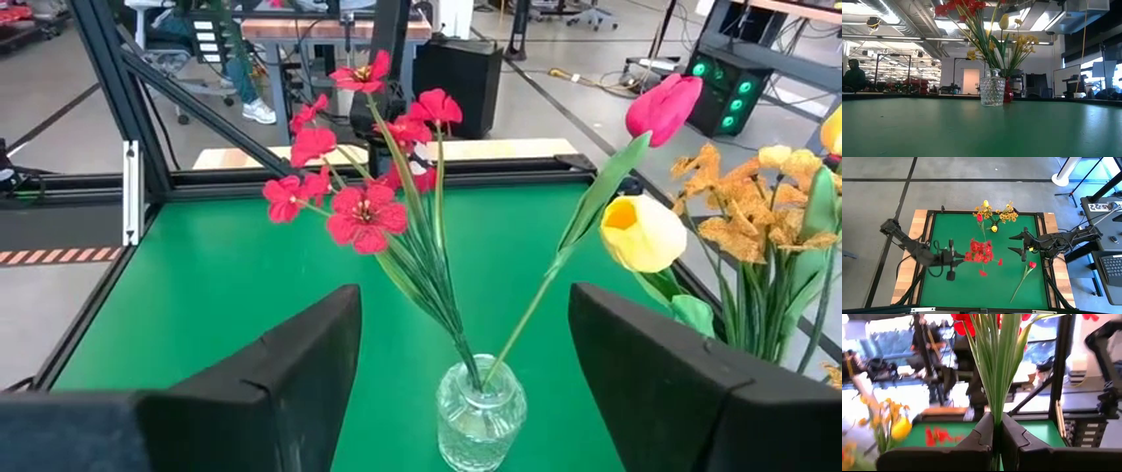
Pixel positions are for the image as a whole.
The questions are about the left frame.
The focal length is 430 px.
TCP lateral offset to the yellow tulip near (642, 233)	right 3 inches
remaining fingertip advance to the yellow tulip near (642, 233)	3 inches
